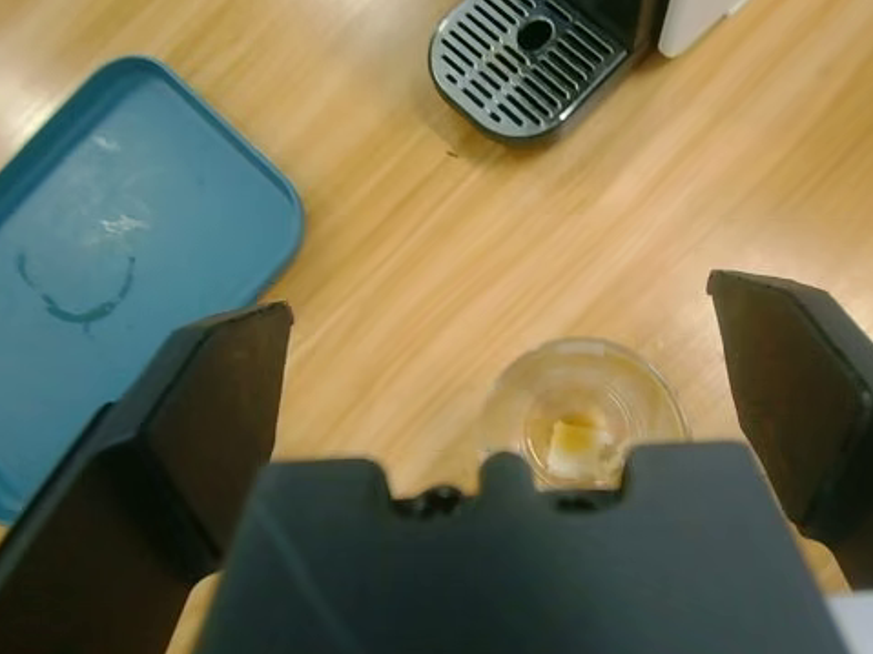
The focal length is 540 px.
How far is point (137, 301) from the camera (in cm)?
29.6
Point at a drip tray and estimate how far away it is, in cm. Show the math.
Position in the image: (516, 61)
Opposite edges: (470, 119), (562, 4)
Size in pixels = √((562 - 470)² + (119 - 4)²) = 147 px
True size ≈ 7.3 cm
Depth = focal length × true size / size in pixels = 540 × 7.3 / 147 = 26.8 cm
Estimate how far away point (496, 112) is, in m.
0.264
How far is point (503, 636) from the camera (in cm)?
4.3
